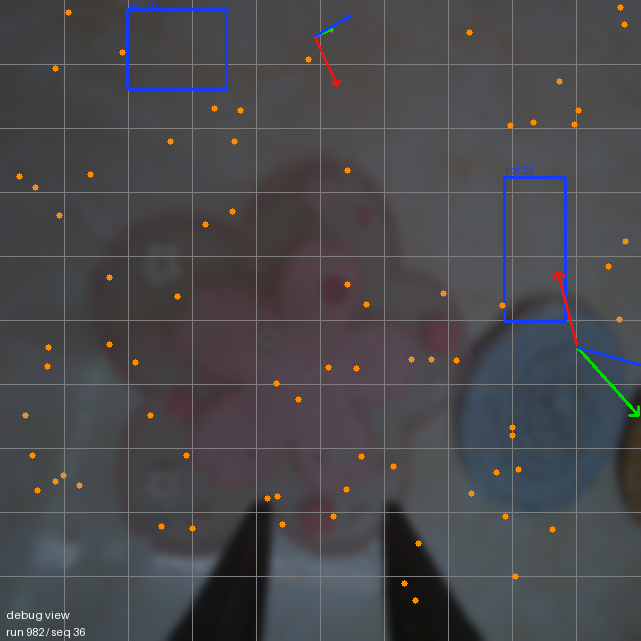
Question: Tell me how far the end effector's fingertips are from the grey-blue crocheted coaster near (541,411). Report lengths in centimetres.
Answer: about 13.9 cm

